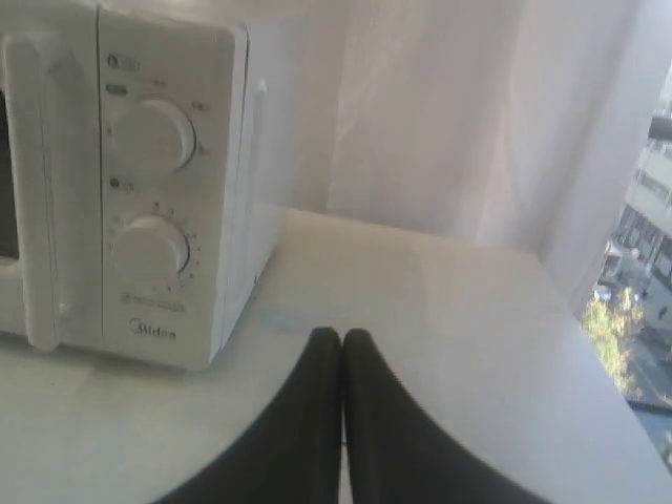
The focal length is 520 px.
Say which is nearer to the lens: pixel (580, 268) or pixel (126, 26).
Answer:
Pixel (126, 26).
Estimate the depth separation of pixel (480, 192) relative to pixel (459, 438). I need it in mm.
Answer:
366 millimeters.
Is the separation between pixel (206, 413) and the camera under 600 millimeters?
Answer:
Yes.
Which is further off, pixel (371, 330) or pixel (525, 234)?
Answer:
Pixel (525, 234).
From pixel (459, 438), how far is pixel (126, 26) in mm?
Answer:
368 millimeters.
